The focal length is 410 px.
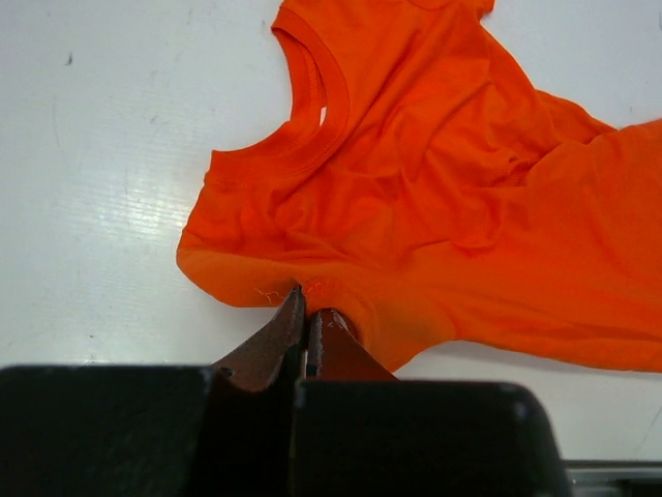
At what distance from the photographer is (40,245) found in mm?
311

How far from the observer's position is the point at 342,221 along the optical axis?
37.0cm

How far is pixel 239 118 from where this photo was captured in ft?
1.18

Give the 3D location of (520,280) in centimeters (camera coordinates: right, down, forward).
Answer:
(19.2, 2.9, 40.5)

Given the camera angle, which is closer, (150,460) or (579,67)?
(150,460)

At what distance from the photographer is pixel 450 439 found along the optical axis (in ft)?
0.10

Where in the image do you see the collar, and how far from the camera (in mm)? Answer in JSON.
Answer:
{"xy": [333, 98], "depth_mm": 369}

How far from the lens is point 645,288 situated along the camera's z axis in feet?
1.43

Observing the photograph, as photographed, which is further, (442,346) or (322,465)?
(442,346)

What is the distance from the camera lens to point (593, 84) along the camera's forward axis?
1.548 ft

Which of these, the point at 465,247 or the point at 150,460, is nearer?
the point at 150,460

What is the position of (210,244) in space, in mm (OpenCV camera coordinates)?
(-97, -5, 331)

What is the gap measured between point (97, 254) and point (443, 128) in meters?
0.33

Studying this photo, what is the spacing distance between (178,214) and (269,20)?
0.662 ft

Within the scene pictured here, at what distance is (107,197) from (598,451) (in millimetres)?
539

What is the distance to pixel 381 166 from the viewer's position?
38.2cm

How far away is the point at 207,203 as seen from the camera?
13.18 inches

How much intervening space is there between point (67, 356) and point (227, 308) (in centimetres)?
12.4
